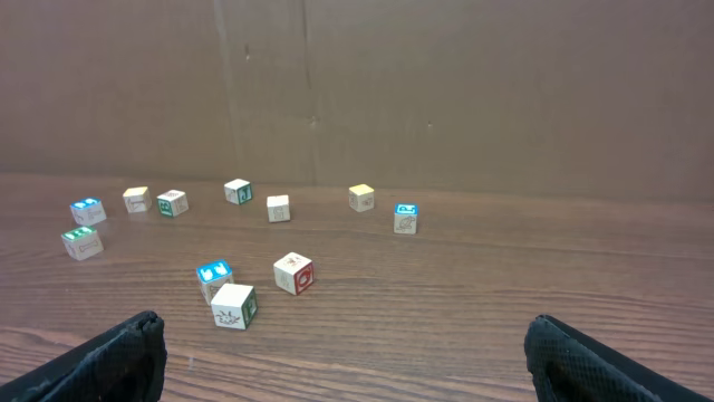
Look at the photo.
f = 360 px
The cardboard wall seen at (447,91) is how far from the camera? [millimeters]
556

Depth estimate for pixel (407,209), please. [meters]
0.496

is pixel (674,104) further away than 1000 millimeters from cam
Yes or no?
No.

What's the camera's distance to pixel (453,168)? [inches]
23.8

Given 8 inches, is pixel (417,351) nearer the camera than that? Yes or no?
No.

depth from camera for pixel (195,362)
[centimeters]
31.1

